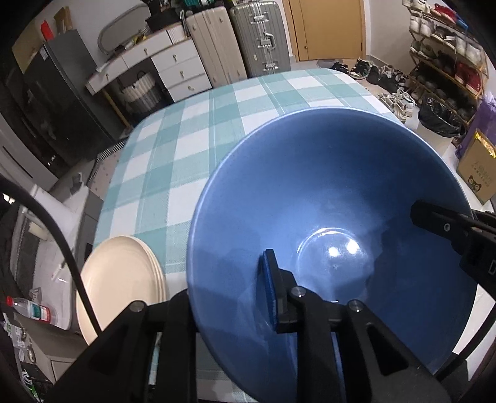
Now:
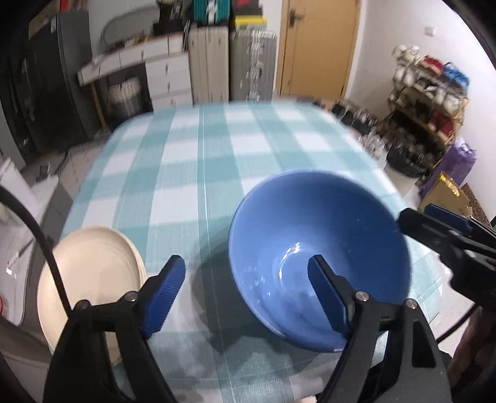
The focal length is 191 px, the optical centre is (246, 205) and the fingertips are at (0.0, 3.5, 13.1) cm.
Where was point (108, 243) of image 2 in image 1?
[130, 250]
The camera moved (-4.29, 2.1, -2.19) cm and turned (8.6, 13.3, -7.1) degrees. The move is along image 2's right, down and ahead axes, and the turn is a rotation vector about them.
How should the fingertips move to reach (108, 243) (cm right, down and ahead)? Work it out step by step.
Same point in image 1: (130, 250)
Lens distortion: too large to triangulate
Depth: about 20.8 cm
Right of the camera: about -19.0 cm
Down from the camera: about 5.2 cm
Offset = (right, down, depth) - fingertips = (-19.0, 5.2, 20.8) - (0.0, 3.5, 13.1) = (-19.0, 1.7, 7.7) cm
Would closing now pinch that exact spot? no
